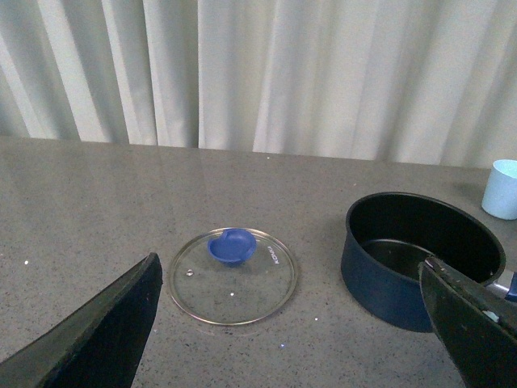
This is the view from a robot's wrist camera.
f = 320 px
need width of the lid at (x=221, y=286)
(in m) I'd put it at 0.117 metres.
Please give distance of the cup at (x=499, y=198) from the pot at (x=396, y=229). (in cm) approx 21.2 centimetres
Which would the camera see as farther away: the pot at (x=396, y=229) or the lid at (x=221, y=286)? It would be the pot.
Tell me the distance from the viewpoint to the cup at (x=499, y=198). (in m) The cup at (x=499, y=198) sits about 0.528 metres away.
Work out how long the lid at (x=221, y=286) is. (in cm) close to 16.6 centimetres
